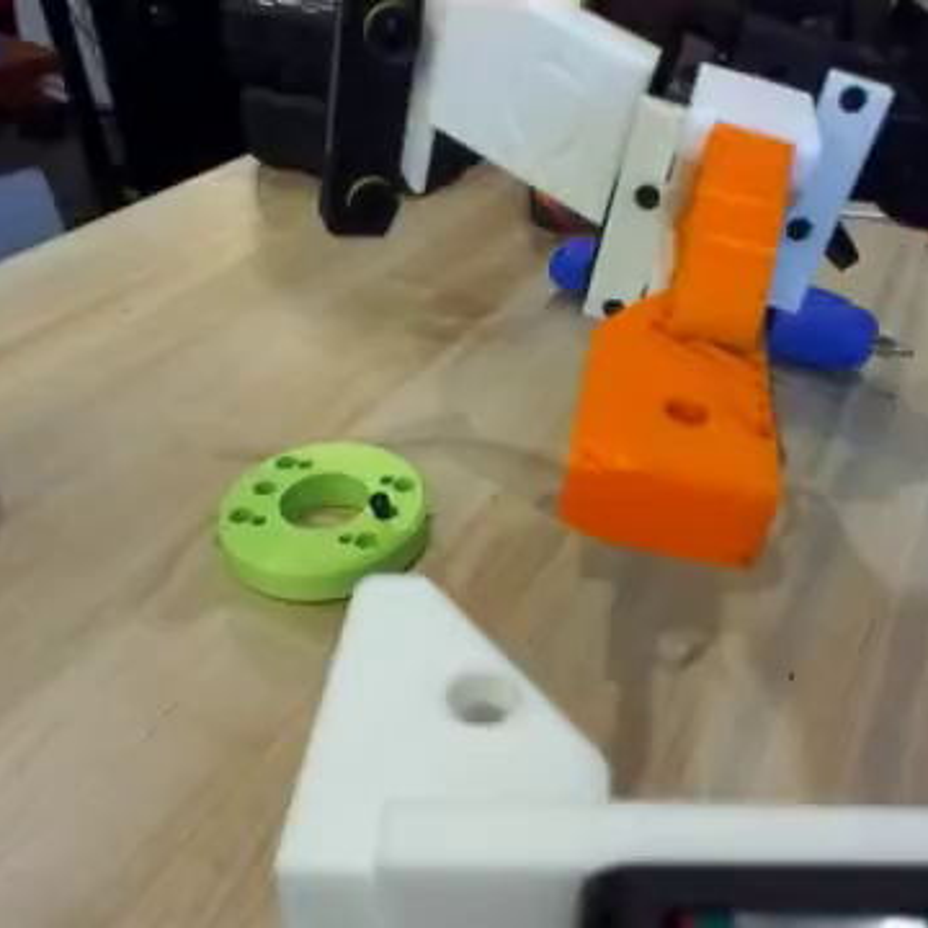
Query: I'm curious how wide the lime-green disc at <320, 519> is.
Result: Approx. 3.5 inches
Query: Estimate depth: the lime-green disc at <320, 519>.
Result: Approx. 16.7 inches
